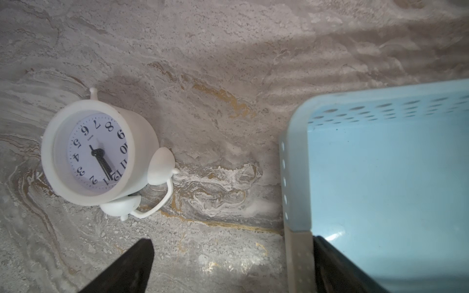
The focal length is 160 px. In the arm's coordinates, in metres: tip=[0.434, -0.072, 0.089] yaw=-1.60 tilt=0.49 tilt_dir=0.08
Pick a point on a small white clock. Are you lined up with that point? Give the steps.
Small white clock: pixel (96, 154)
Where the gripper would land: (234, 203)
Error right in the picture ~ -0.120 m
Error up in the picture ~ 0.048 m
Picture right, in the arm's axes = (cos(yaw), sin(yaw)) = (cos(-1.60), sin(-1.60)) = (-0.029, -1.000)
Picture up, in the arm's axes = (-sin(yaw), cos(yaw)) = (1.000, -0.029)
Move = error right * picture right + error up * picture up = -0.120 * (-0.029, -1.000) + 0.048 * (1.000, -0.029) = (0.051, 0.119) m
Goal = tip + move = (0.434, -0.072) + (0.051, 0.119) = (0.485, 0.047) m
Distance to move = sqrt(0.051**2 + 0.119**2) = 0.129 m
Lined up (within 0.02 m)? 0.129 >= 0.02, so no
